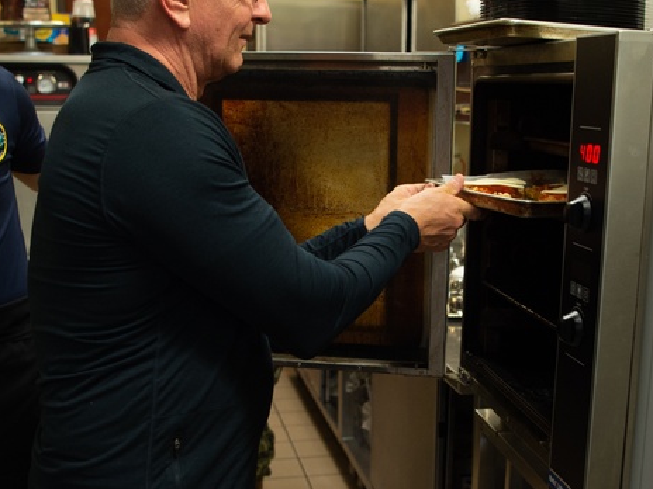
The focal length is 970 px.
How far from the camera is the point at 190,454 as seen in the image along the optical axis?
1.35 meters

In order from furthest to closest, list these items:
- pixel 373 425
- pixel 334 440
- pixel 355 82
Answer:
pixel 334 440, pixel 373 425, pixel 355 82

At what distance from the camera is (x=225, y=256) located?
1240mm

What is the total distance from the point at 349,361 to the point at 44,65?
2.10 metres

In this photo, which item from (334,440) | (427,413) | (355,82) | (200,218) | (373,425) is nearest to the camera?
(200,218)

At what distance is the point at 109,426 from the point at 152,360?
0.11 metres

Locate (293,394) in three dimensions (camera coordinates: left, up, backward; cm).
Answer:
(17, -79, -504)

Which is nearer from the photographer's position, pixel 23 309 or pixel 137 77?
pixel 137 77

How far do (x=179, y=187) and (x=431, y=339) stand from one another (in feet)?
2.78

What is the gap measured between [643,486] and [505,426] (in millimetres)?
512

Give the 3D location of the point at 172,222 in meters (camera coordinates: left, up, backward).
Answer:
(0.19, 0.03, -1.23)

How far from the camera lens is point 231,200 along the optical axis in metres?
1.25

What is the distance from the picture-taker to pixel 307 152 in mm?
2043

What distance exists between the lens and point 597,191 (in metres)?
1.32

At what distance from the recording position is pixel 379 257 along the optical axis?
4.58ft

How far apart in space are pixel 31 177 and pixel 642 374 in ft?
4.83

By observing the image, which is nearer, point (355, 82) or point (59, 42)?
point (355, 82)

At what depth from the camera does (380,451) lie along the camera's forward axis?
3.16 metres

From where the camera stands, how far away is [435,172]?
6.13 feet

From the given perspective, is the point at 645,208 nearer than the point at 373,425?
Yes

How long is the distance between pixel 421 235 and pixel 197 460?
48cm

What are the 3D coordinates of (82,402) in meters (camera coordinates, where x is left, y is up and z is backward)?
(0.34, -0.22, -1.35)

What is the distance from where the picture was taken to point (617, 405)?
52.8 inches
